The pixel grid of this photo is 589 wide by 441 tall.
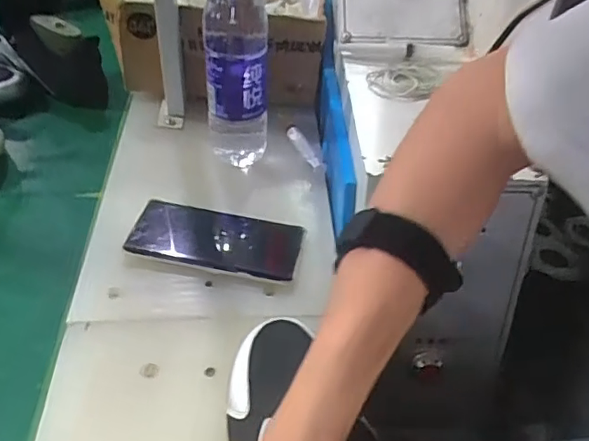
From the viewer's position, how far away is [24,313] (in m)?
0.542

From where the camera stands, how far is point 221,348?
46.1 cm

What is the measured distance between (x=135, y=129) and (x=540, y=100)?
50.1 cm

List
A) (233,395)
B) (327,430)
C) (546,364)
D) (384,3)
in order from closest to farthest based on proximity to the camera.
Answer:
(327,430), (233,395), (546,364), (384,3)

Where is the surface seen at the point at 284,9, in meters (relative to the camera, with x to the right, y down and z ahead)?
(-0.013, -0.278, 0.739)

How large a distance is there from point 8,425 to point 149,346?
12.8 centimetres

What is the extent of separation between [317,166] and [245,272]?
0.171 metres

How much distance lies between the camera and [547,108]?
0.268 meters

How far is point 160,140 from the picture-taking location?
66.1 centimetres

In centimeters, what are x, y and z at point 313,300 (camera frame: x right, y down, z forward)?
(1.7, 7.1, 49.6)

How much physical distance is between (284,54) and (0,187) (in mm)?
373

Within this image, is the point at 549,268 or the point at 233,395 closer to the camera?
the point at 233,395

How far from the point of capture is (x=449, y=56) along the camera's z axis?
0.647 metres

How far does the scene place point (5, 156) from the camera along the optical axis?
69.9 cm

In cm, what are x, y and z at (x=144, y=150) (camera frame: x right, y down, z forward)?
(-16.7, -7.8, 62.7)

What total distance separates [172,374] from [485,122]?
303 mm

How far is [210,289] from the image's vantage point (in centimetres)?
50.6

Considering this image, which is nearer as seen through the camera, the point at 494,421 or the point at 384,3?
the point at 494,421

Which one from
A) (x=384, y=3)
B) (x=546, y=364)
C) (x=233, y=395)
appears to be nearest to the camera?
(x=233, y=395)

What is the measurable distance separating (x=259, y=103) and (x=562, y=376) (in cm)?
42.9

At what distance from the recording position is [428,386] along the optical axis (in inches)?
22.76

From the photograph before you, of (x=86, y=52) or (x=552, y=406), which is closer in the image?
(x=552, y=406)

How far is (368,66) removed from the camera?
2.062 ft
